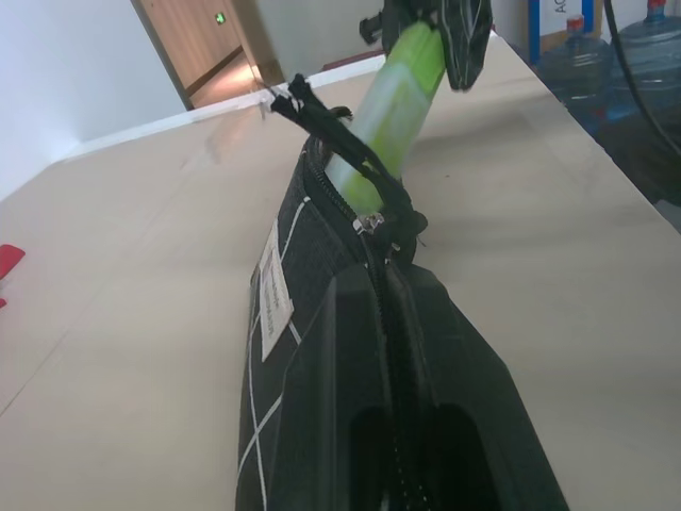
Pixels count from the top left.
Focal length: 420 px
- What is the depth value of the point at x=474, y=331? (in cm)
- 7.0 cm.
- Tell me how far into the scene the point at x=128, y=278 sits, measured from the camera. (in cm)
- 35.6 cm.
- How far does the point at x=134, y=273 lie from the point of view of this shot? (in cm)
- 35.9 cm.
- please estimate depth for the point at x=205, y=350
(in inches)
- 9.8 in.
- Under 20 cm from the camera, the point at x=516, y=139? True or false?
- False.
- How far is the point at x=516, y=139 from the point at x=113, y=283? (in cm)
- 35.2 cm.
